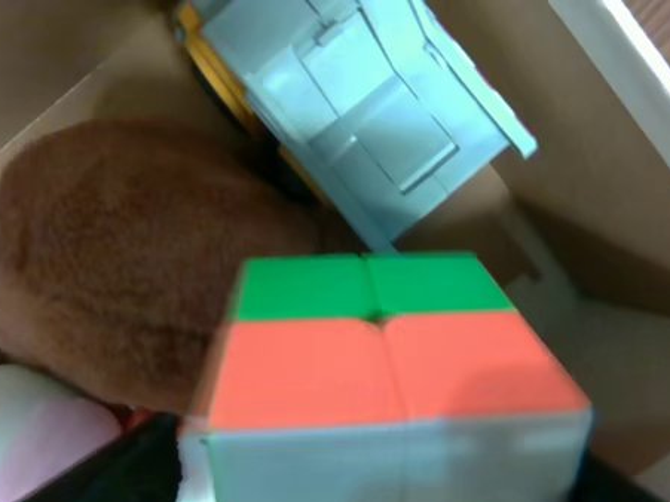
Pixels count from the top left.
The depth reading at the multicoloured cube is 2.5 inches.
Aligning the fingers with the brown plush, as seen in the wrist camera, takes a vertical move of 1.4 inches up.
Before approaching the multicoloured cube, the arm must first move 0.3 inches to the right and 1.0 inches up.
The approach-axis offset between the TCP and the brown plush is 1.3 inches.
